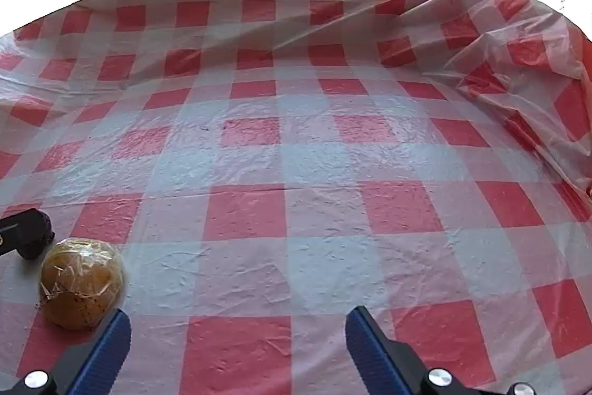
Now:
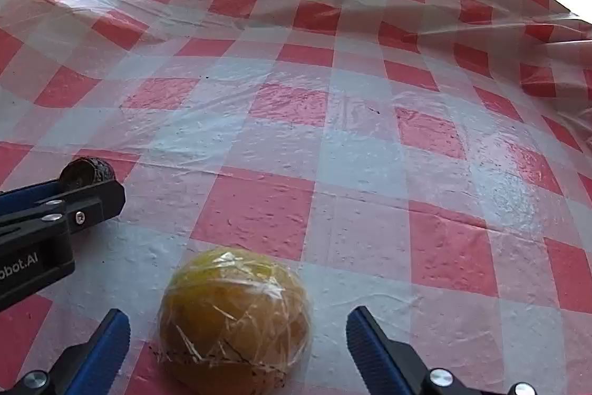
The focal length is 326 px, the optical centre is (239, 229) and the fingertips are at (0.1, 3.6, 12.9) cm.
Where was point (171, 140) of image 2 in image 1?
[60, 188]
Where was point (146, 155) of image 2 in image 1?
[46, 202]
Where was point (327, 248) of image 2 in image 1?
[143, 231]
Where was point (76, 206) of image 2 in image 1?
out of view
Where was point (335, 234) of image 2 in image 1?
[150, 222]
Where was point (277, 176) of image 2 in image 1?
[120, 195]
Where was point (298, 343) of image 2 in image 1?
[104, 282]
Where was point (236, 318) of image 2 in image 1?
[63, 269]
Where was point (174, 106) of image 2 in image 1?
[66, 164]
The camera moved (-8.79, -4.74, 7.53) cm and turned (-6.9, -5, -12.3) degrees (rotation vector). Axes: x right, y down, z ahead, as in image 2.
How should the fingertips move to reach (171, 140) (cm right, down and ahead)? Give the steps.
In image 1: (60, 188)
Lens distortion: too large to triangulate
Depth: about 21.4 cm
Right of the camera: about -4.7 cm
Down from the camera: about -6.1 cm
Offset = (right, down, depth) - fingertips = (-4.7, -6.1, 21.4) - (0.1, 3.6, 12.9) = (-4.8, -9.7, 8.5) cm
Would closing now pinch that exact spot? no
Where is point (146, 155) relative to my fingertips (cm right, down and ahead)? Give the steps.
In image 1: (46, 202)
Lens distortion: too large to triangulate
Depth: about 20.6 cm
Right of the camera: about -6.1 cm
Down from the camera: about -4.9 cm
Offset = (right, down, depth) - fingertips = (-6.1, -4.9, 20.6) - (0.1, 3.6, 12.9) = (-6.2, -8.5, 7.7) cm
Would closing now pinch that exact spot? no
